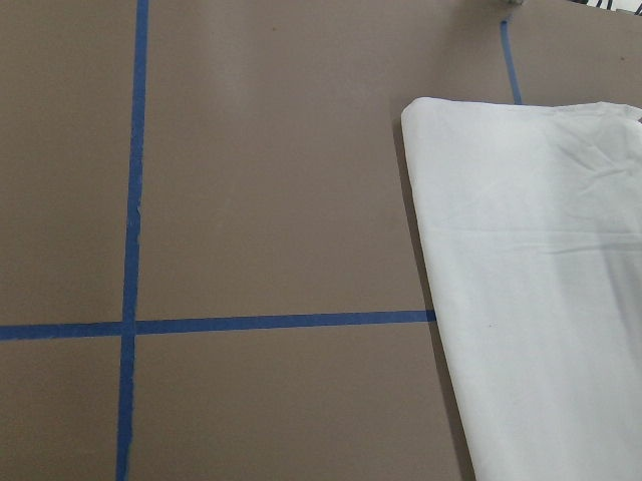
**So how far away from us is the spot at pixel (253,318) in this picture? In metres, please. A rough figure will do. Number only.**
0.37

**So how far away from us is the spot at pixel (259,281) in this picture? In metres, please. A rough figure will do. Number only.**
0.38

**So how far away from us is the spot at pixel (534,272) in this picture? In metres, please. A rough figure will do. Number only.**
0.45

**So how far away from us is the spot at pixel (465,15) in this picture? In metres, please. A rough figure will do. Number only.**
0.54

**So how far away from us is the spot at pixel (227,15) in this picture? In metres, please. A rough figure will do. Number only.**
0.44

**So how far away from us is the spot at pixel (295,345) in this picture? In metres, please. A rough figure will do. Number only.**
0.37

